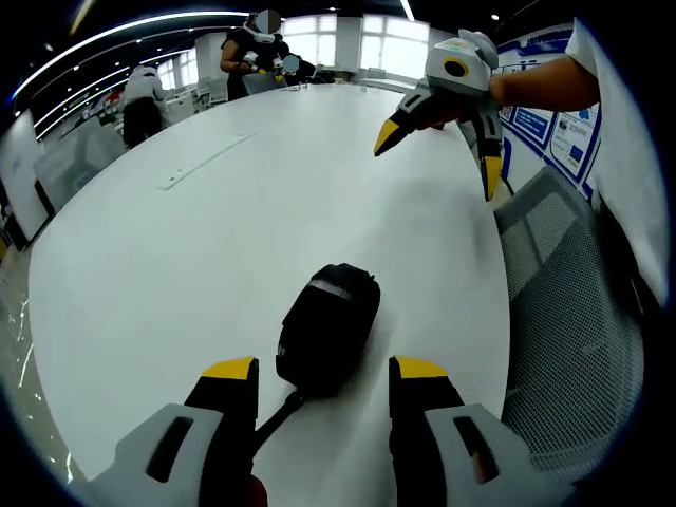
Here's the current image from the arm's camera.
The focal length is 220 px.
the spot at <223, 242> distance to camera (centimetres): 25.0
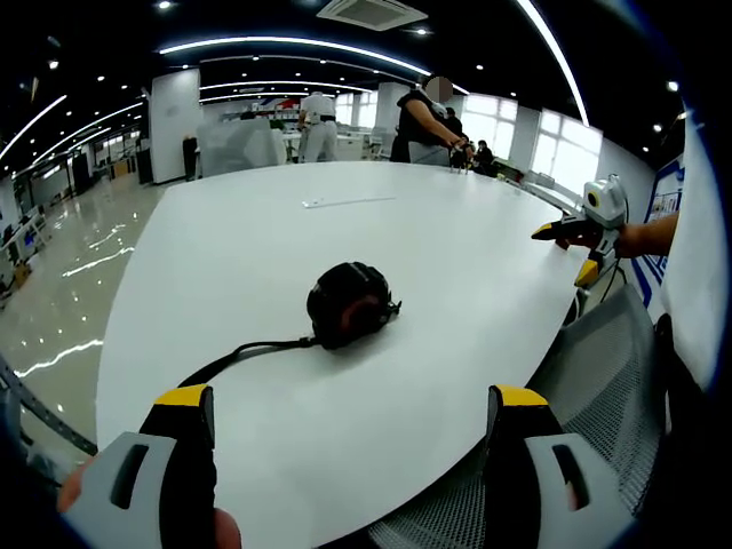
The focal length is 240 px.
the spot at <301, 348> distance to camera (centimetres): 25.7
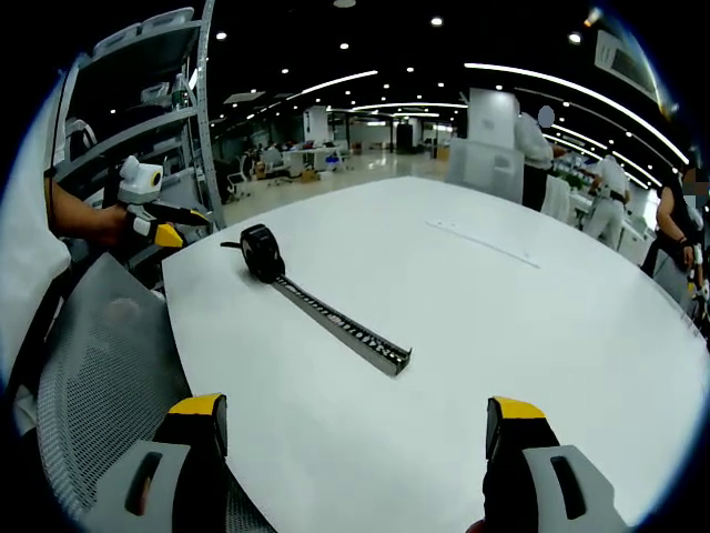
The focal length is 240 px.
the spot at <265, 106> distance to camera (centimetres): 467.3
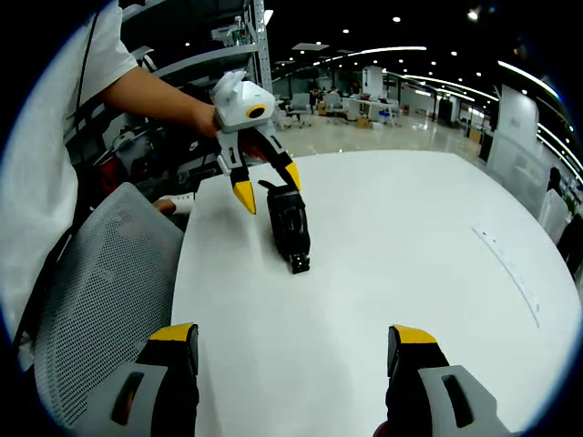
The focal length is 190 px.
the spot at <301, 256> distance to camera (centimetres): 26.5
